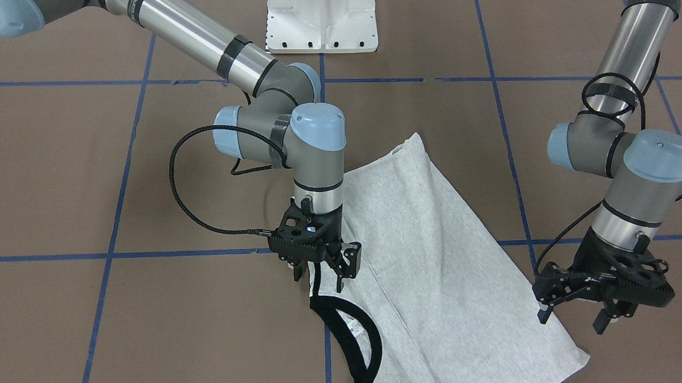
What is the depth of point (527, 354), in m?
0.750
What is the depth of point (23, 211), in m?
0.843
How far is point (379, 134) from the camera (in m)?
0.947
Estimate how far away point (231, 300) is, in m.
0.786
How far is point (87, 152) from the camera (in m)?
0.895
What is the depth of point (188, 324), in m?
0.767
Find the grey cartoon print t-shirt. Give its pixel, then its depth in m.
(451, 331), 0.770 m
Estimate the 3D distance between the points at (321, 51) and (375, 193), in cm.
38.3
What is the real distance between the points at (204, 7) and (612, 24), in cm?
103.4
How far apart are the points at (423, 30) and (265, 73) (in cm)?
52.6
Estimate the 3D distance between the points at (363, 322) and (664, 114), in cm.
84.5
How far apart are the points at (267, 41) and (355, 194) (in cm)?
44.5
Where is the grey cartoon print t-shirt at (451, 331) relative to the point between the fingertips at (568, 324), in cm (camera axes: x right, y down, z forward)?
-17.0, 3.5, 7.4
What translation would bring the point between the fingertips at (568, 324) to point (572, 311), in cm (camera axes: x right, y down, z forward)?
6.1, 1.0, 11.1
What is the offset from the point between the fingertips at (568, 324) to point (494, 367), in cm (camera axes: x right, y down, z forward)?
-10.1, 9.1, 5.4
